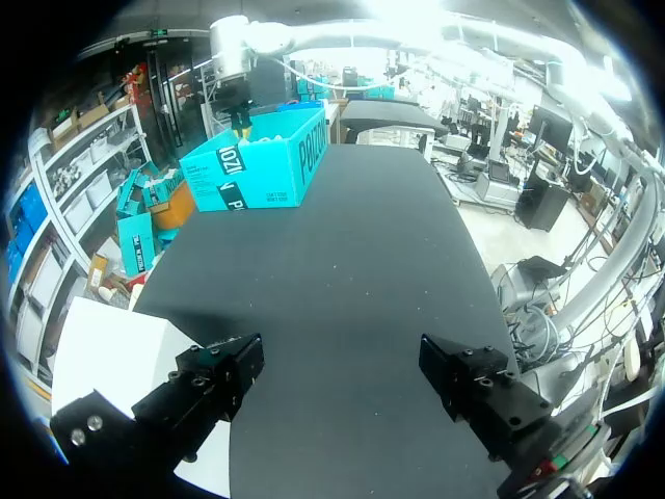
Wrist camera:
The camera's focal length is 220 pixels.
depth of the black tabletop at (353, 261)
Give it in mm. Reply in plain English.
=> The black tabletop at (353, 261) sits about 359 millimeters away.
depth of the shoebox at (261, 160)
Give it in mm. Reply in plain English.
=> The shoebox at (261, 160) sits about 384 millimeters away.
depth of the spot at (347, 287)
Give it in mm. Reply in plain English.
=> The spot at (347, 287) sits about 324 millimeters away.
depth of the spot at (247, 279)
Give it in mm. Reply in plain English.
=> The spot at (247, 279) sits about 338 millimeters away.
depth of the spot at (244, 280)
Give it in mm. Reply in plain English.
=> The spot at (244, 280) sits about 337 millimeters away.
